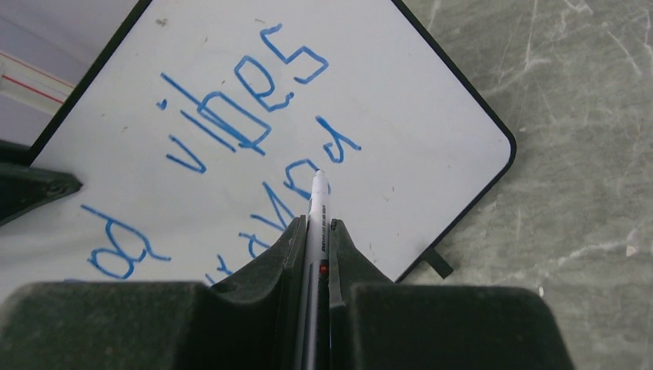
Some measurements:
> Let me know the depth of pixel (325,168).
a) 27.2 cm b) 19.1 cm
a
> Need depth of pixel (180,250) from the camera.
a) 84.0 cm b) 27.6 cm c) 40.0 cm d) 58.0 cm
b
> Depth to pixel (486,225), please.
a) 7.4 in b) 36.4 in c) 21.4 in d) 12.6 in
d
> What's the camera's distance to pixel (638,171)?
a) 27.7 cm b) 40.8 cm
a
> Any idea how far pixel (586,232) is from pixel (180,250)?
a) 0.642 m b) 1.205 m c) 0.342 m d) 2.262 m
c
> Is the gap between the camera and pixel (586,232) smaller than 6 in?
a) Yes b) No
b
